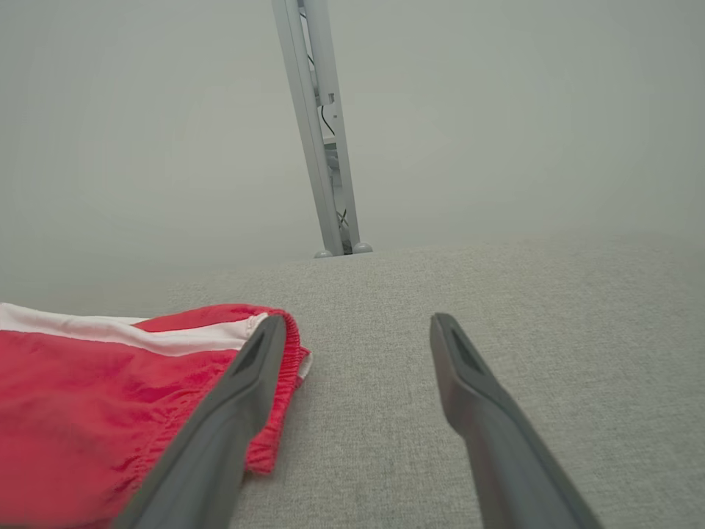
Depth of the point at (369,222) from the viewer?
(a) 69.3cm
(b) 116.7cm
a

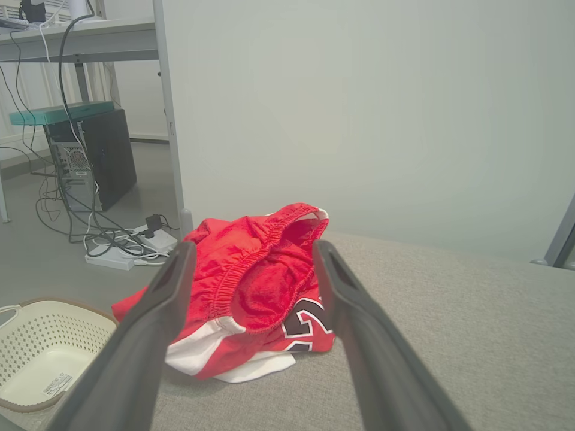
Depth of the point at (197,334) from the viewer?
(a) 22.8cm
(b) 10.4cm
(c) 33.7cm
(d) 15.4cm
a

